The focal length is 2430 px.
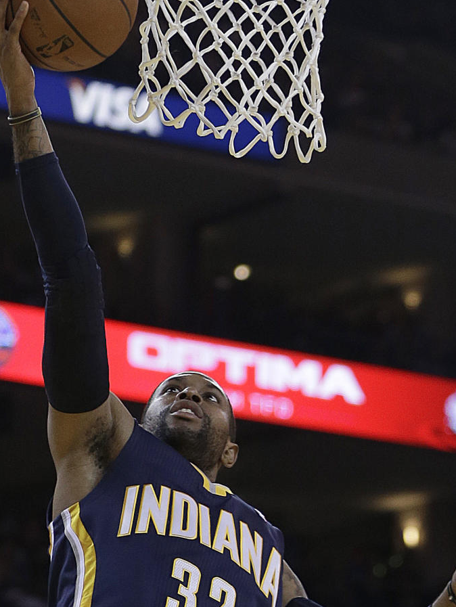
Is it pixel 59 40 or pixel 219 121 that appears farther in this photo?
pixel 219 121

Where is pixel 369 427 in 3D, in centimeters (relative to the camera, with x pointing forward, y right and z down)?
(2496, 145, 127)

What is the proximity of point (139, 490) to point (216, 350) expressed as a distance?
18.5 meters

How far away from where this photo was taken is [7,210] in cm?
2858

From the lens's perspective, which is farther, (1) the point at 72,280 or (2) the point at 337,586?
(2) the point at 337,586

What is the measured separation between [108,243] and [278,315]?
3.06 metres

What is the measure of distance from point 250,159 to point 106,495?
2071 centimetres

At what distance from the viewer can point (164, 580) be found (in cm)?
506

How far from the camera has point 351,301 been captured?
32302mm

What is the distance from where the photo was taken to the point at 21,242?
2716 centimetres

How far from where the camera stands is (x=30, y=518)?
2750 centimetres

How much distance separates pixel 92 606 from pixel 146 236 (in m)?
24.6

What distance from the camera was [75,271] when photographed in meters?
5.01

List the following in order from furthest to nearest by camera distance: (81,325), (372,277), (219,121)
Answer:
(372,277), (219,121), (81,325)

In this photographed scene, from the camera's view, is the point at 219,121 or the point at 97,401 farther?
the point at 219,121

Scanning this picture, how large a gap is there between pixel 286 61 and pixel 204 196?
21.8 metres

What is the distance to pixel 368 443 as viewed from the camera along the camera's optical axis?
98.1ft

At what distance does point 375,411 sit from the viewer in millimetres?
25225

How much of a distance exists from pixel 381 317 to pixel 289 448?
2.17m

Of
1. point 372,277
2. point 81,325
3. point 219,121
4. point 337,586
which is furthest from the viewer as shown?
point 372,277

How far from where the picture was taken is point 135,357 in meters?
22.9

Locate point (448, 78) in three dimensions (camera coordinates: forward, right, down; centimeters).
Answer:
(3072, 279, -285)

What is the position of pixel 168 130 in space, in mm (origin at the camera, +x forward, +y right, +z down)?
(24824, -611, -1760)
